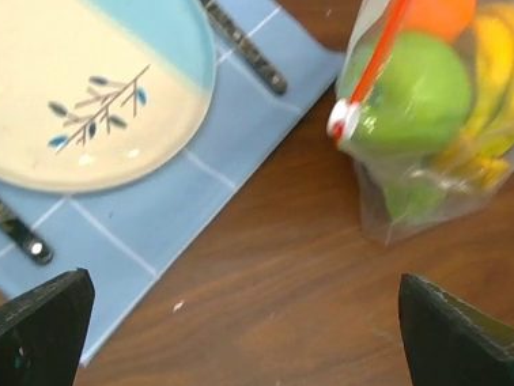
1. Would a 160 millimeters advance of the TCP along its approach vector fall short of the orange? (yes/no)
yes
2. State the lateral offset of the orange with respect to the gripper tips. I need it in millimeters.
right 117 millimeters
